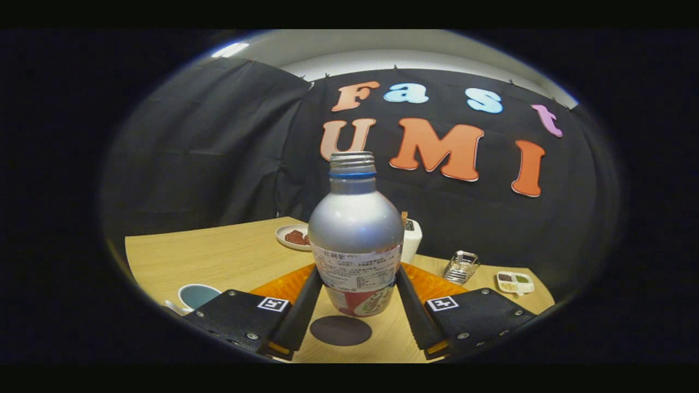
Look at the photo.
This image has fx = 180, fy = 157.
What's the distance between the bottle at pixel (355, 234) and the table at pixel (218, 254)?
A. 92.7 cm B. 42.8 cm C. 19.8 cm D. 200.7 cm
B
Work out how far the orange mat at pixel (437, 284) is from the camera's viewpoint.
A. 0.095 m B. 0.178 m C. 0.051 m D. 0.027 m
A
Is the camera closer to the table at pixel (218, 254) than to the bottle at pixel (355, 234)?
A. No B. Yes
A
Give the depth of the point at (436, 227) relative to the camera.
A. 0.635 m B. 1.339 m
A
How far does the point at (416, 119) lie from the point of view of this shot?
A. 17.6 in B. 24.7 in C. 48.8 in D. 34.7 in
B
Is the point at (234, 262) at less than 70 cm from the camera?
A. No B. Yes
B
